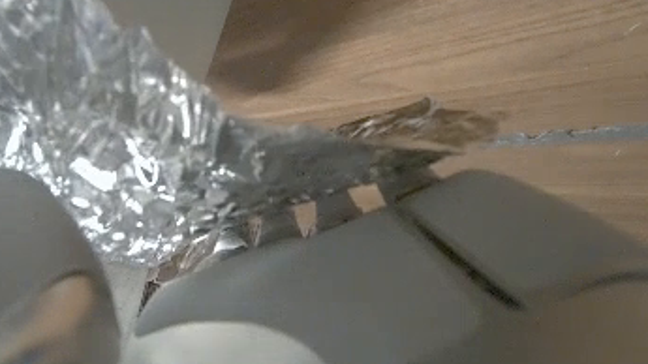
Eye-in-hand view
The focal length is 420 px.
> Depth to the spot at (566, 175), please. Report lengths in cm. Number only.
41.3
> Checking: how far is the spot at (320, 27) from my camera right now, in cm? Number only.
28.9
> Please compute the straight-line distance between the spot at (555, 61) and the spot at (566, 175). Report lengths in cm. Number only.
15.0
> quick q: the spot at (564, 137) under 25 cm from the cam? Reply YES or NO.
NO
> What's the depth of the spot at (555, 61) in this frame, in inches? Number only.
11.4
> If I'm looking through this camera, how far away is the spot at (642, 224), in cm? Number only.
47.3
